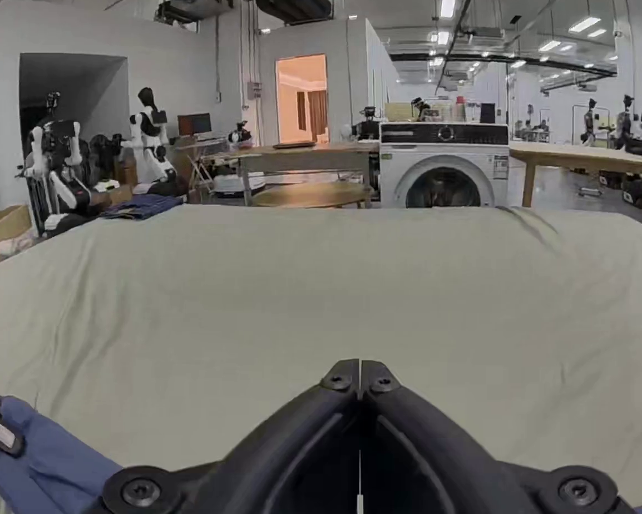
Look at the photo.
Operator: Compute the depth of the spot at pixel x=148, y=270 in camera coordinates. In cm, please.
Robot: 62.1 centimeters
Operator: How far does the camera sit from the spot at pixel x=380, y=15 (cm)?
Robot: 683.1 centimeters
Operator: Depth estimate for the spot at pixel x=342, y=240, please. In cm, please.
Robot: 72.8 centimeters
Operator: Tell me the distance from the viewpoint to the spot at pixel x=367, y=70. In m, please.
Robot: 5.438 meters
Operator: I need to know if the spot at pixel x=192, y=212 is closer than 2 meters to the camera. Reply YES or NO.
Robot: YES
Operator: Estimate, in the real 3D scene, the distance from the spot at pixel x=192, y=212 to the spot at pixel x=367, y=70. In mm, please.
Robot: 5734 millimeters
